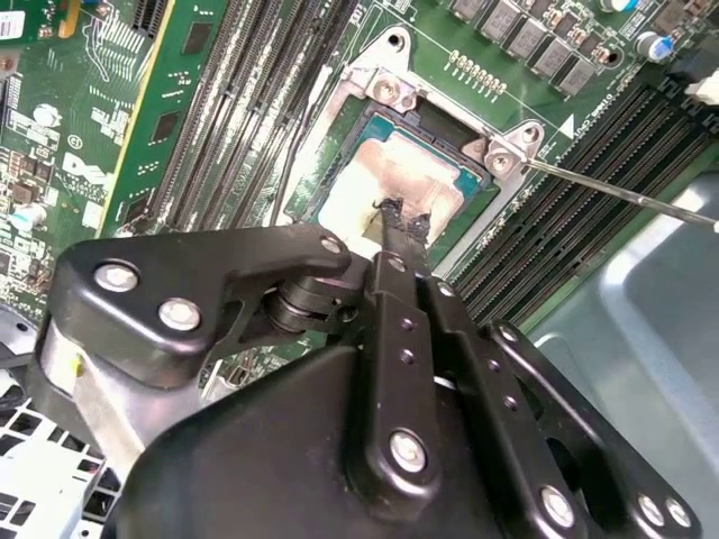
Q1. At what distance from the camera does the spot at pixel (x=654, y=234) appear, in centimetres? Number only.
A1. 17.1

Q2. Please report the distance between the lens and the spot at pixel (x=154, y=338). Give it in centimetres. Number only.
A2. 6.4

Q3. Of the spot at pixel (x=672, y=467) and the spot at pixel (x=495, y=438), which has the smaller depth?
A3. spot at pixel (x=495, y=438)

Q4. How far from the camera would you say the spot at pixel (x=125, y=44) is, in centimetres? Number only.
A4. 14.3

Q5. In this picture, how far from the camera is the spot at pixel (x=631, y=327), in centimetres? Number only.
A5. 16.2

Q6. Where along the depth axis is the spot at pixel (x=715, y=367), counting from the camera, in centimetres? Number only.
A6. 13.1

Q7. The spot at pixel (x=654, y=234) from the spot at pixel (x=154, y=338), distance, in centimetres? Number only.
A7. 18.1

